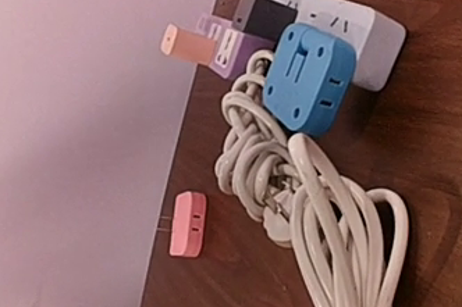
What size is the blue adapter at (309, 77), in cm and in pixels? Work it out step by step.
Physical size ≈ 5.8 cm
Endpoints: (288, 130), (327, 32)
Size in pixels = sqrt((327 - 288)^2 + (130 - 32)^2) = 105 px
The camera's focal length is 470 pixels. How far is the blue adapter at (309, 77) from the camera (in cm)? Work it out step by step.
Depth = focal length * physical size / size in pixels = 470 * 5.8 / 105 = 26.0 cm
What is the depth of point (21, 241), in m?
0.583
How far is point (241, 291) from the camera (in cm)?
36.5
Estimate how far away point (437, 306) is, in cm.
19.7
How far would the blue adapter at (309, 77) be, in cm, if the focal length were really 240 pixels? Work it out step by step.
Depth = focal length * physical size / size in pixels = 240 * 5.8 / 105 = 13.3 cm
